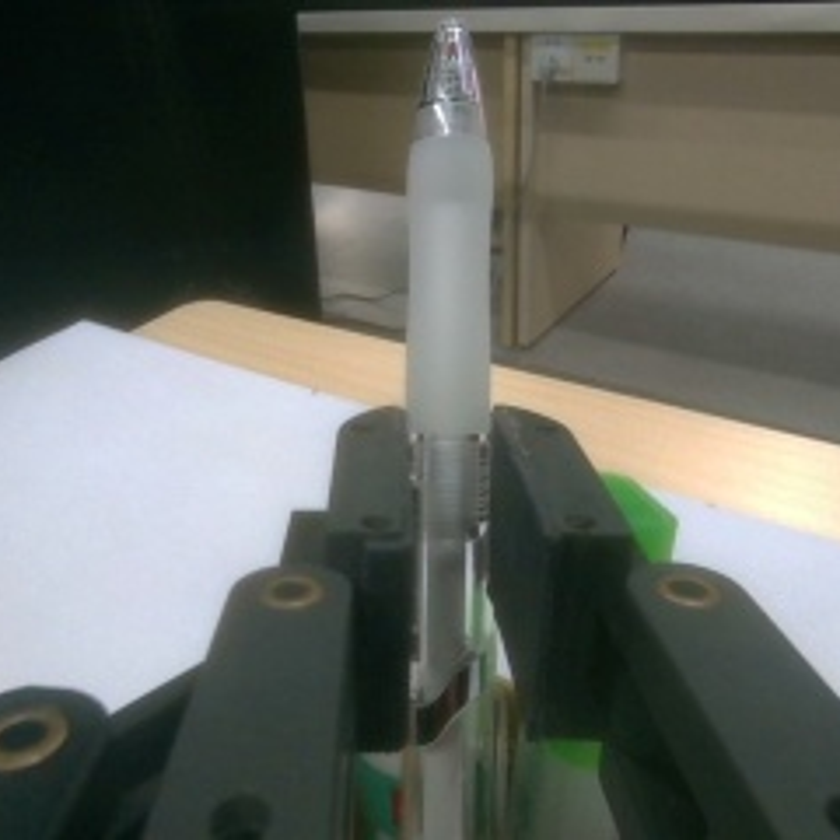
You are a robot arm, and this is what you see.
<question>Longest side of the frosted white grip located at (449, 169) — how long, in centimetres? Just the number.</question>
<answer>3.6</answer>
